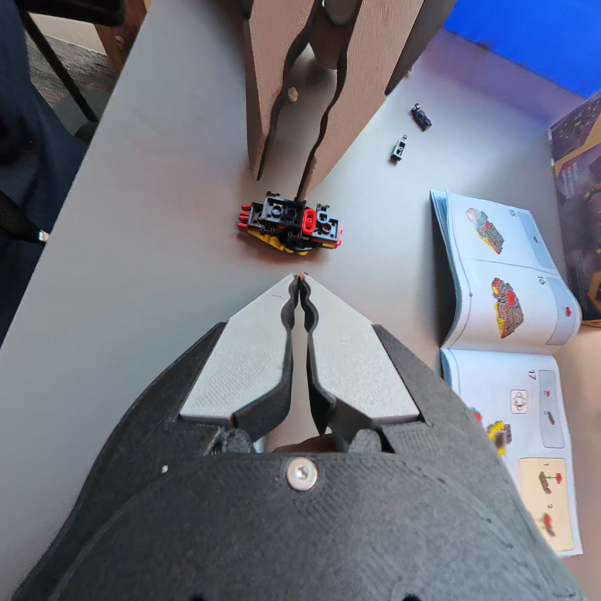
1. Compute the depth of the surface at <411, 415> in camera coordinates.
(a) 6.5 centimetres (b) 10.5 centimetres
a
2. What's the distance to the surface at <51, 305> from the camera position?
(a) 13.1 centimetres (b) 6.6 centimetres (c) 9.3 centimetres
a
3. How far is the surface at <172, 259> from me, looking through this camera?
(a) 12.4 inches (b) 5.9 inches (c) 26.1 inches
b
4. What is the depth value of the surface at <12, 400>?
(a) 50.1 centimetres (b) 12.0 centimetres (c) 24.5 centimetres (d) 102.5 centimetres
b
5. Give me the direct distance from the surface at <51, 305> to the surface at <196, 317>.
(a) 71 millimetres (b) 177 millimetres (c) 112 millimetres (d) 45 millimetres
a
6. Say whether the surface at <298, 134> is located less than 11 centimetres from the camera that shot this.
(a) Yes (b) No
b
